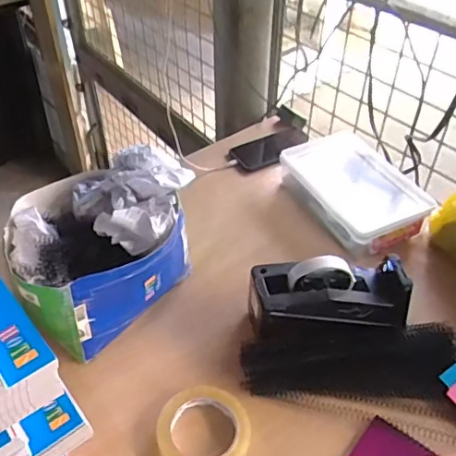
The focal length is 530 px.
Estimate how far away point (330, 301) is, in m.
0.636
